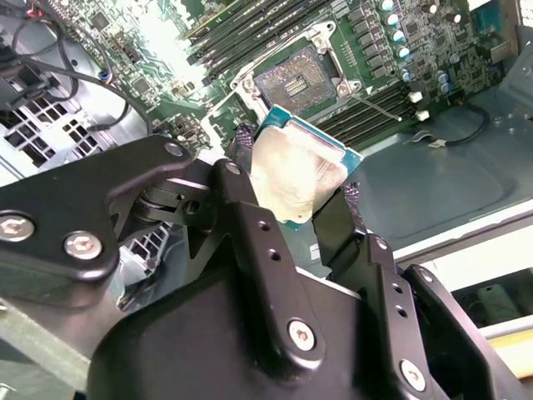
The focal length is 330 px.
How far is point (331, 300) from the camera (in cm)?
8.5
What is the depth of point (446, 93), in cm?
29.7
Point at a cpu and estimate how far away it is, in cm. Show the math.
Position in the image: (301, 167)
Edge pixels: (252, 146), (331, 195)
Size in pixels = sqrt((331 - 252)**2 + (195 - 146)**2) = 93 px
True size ~ 4.2 cm
Depth = focal length * true size / size in pixels = 330 * 4.2 / 93 = 14.9 cm
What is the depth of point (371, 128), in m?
0.316
